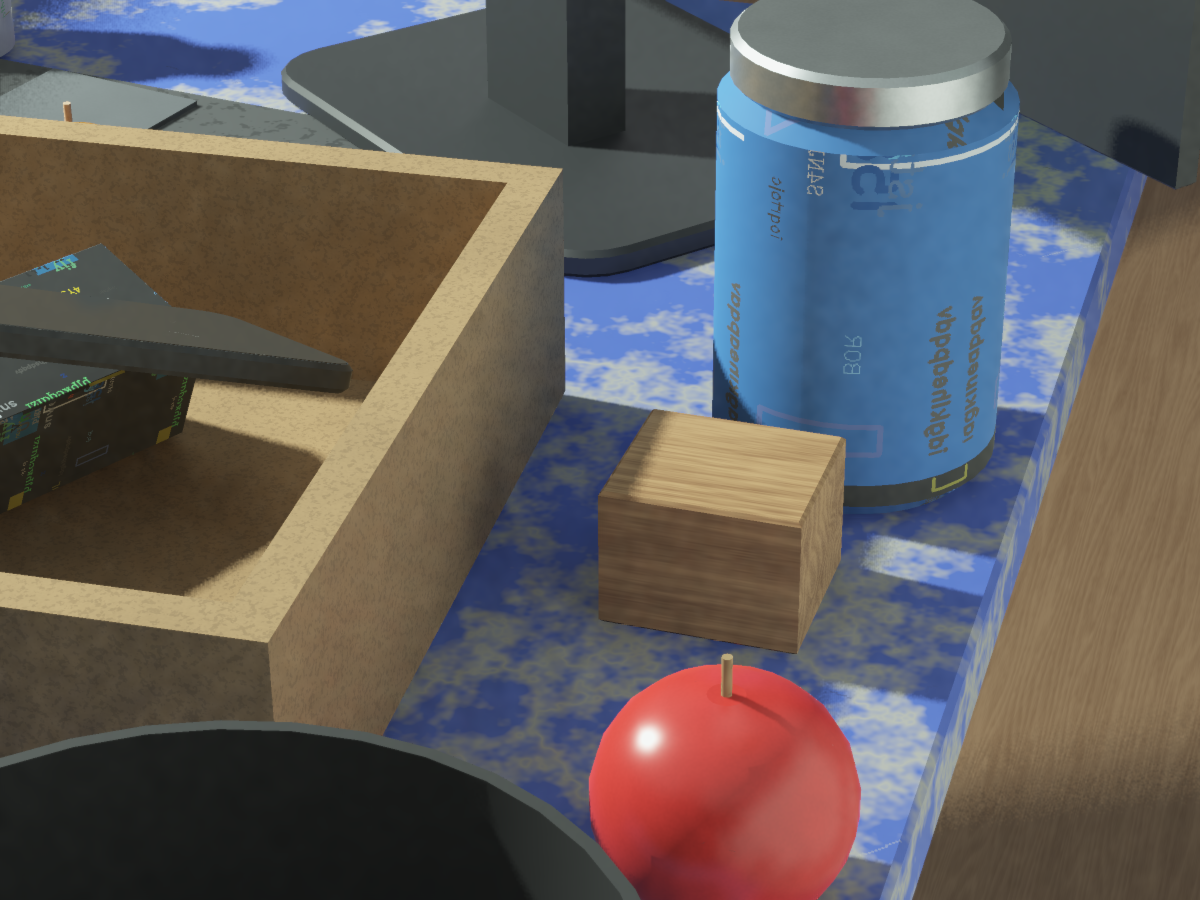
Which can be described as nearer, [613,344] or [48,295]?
[48,295]

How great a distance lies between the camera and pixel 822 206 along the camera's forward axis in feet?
2.465

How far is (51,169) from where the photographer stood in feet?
2.808

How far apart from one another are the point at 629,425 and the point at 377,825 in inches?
12.24

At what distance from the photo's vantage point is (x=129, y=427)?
0.808 meters

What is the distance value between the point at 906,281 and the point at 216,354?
188mm

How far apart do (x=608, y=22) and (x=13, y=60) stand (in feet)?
0.863

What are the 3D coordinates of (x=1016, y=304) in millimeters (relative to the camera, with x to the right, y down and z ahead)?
(137, -48, 919)

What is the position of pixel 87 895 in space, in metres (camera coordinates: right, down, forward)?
(-0.103, 0.090, 0.562)

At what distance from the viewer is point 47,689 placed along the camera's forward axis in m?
0.632

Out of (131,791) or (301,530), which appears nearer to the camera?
(131,791)

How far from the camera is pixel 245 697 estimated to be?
0.619m

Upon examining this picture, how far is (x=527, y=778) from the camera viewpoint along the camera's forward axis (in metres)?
0.694

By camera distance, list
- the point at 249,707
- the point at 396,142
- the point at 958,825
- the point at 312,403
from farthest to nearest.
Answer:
the point at 958,825, the point at 396,142, the point at 312,403, the point at 249,707

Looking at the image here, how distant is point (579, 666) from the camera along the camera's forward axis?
73.7 cm

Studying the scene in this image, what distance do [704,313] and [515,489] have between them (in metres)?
0.127

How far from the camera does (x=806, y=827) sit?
61.3 cm
